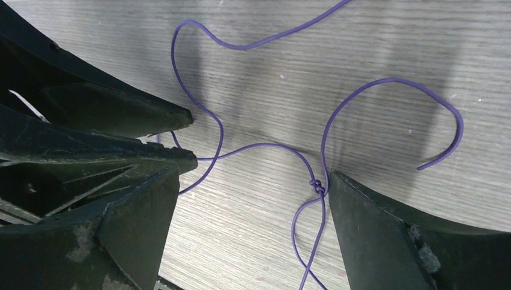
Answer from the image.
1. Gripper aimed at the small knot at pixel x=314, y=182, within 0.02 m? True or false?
false
